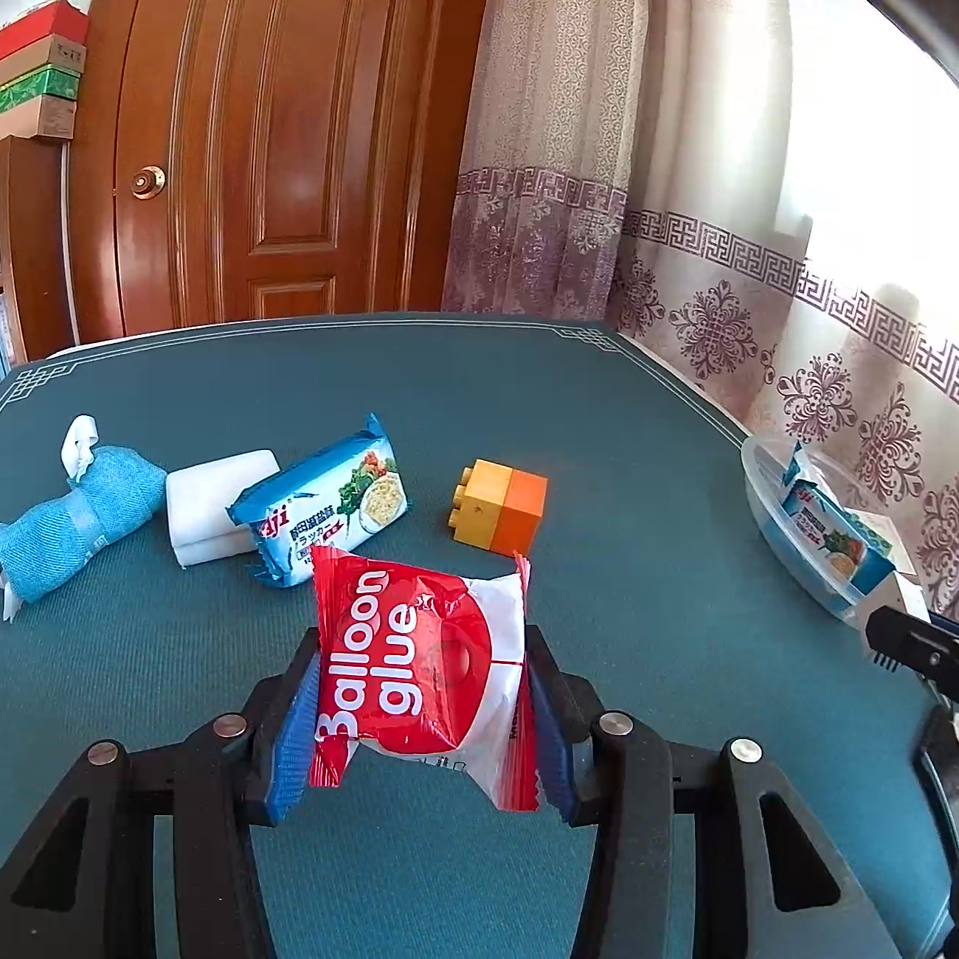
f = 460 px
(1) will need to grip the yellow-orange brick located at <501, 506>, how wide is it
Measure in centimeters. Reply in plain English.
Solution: Measured across, the yellow-orange brick located at <501, 506> comes to 4.2 centimeters.
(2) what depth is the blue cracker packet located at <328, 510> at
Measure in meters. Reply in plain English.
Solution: In camera coordinates, the blue cracker packet located at <328, 510> has a depth of 0.189 meters.
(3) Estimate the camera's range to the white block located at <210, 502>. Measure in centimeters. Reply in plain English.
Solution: The distance from the camera to the white block located at <210, 502> is 19.0 centimeters.
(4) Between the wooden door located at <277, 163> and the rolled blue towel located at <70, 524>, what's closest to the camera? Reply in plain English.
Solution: Of the two, the wooden door located at <277, 163> and the rolled blue towel located at <70, 524>, the one nearest the camera is the rolled blue towel.
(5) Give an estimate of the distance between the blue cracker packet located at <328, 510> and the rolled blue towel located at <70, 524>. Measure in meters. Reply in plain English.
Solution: The direct distance between the blue cracker packet located at <328, 510> and the rolled blue towel located at <70, 524> works out to 0.128 meters.
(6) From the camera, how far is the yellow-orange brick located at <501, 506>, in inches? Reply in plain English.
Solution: The distance between the lens and the yellow-orange brick located at <501, 506> is 8.2 inches.
